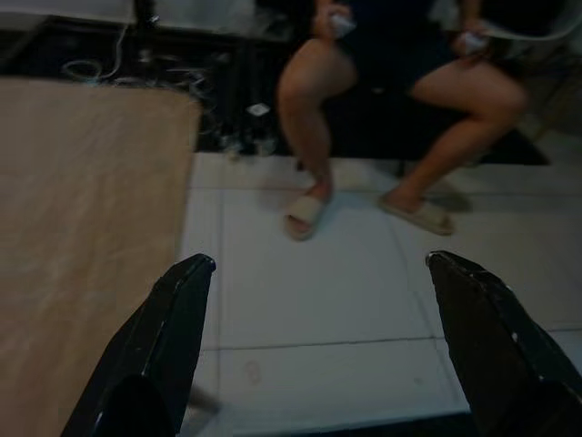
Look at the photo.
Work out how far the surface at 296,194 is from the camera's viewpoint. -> From the viewpoint of this photo, the surface at 296,194 is 117.6 centimetres away.
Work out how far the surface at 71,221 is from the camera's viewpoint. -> From the viewpoint of this photo, the surface at 71,221 is 20.5 centimetres away.
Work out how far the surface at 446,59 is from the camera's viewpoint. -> From the viewpoint of this photo, the surface at 446,59 is 92.8 centimetres away.
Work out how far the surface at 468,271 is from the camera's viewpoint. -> From the viewpoint of this photo, the surface at 468,271 is 9.0 centimetres away.
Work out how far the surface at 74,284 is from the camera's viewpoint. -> From the viewpoint of this photo, the surface at 74,284 is 18.1 centimetres away.
